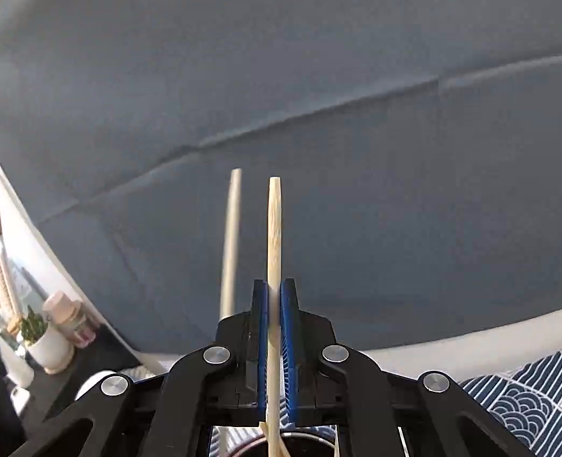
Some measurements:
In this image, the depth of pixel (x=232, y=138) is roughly 27.0 centimeters.
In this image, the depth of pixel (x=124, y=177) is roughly 32.4 centimeters.
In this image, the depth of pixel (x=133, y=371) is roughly 56.5 centimeters.
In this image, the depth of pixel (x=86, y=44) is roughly 24.4 centimeters.
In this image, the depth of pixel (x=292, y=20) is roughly 20.4 centimeters.
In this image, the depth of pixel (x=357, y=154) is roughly 25.4 centimeters.
